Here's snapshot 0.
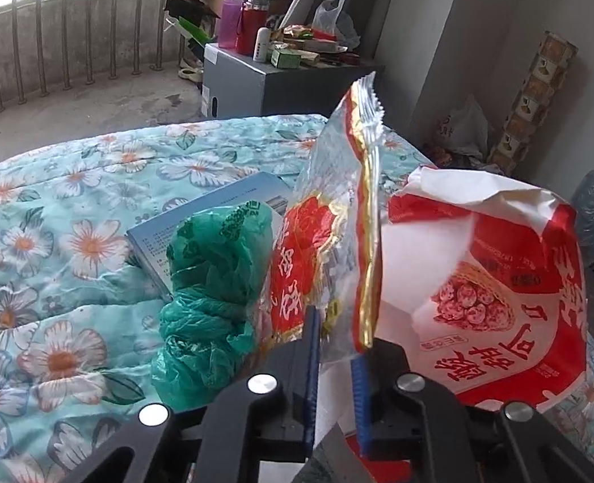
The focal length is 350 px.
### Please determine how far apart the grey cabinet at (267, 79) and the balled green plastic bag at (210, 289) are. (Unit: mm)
825 mm

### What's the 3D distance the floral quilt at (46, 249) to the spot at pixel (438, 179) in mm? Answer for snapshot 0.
297 mm

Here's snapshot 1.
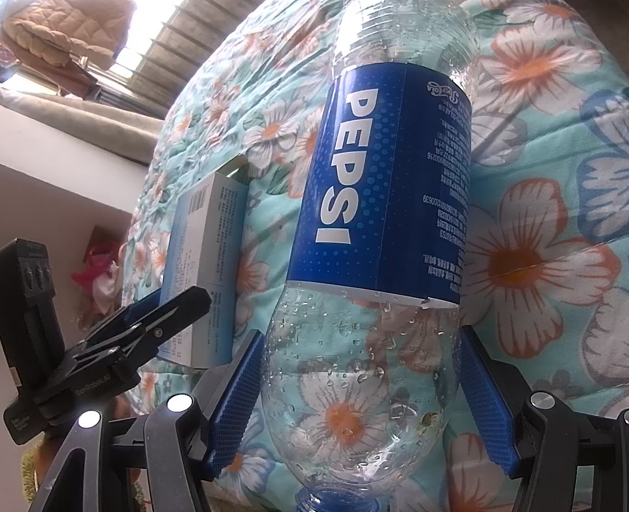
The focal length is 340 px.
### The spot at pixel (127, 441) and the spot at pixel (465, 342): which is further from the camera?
The spot at pixel (465, 342)

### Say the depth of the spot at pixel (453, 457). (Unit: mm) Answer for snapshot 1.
105 mm

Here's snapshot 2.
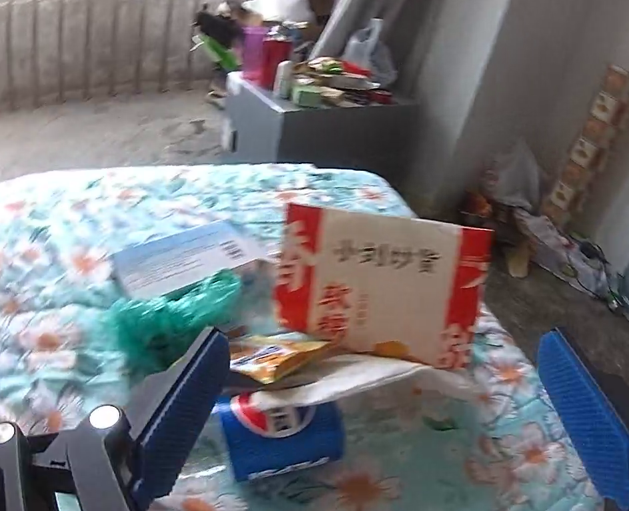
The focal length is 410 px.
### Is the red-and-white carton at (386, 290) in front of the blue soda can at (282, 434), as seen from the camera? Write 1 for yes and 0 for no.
0

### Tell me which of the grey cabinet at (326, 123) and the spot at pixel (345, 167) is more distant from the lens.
The spot at pixel (345, 167)

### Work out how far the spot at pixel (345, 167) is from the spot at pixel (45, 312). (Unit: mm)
1075 mm

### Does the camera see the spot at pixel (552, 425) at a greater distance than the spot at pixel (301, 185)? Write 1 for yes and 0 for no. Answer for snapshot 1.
0

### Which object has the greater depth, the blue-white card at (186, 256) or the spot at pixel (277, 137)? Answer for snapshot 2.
The spot at pixel (277, 137)

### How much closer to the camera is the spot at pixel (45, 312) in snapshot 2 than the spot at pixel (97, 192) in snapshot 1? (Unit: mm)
844 mm

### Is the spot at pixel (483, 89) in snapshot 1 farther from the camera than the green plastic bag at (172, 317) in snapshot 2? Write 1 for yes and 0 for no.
0

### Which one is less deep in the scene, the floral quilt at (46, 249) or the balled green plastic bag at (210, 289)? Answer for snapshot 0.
The balled green plastic bag

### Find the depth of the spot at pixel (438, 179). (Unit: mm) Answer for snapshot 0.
154 mm

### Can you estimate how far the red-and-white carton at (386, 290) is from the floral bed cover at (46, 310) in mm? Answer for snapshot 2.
319 mm

